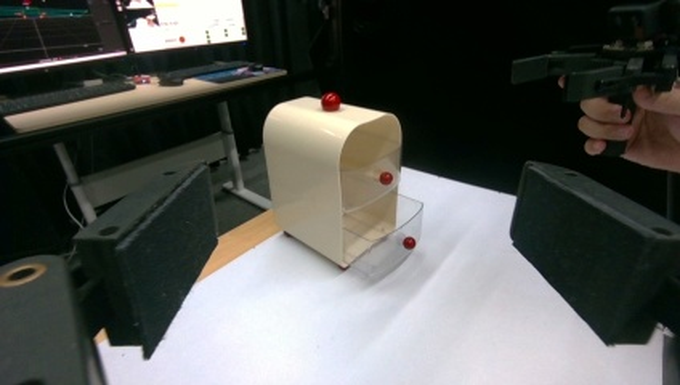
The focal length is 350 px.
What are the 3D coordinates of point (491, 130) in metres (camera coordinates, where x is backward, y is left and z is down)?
(-0.995, -0.434, -0.178)

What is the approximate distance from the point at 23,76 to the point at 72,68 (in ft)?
0.512

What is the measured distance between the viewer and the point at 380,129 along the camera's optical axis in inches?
19.23

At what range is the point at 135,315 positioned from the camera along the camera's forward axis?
0.063 meters

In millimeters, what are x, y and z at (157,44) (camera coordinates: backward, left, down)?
(-1535, 809, -661)

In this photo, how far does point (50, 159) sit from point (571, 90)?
2.035m

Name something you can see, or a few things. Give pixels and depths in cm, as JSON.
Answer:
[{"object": "cabinet", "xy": [334, 175], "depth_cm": 42.7}]

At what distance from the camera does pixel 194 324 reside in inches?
16.76

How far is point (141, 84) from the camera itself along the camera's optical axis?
1473mm

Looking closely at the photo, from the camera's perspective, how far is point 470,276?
0.481m

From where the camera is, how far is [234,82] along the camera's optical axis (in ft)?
4.588

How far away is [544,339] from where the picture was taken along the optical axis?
1.262ft

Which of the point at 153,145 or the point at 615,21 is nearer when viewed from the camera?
the point at 615,21

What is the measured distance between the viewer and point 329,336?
404mm

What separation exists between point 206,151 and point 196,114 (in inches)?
13.94

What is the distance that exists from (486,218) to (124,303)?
61.7 cm

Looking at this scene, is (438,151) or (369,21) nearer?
(438,151)

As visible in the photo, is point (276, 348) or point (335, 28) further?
point (335, 28)
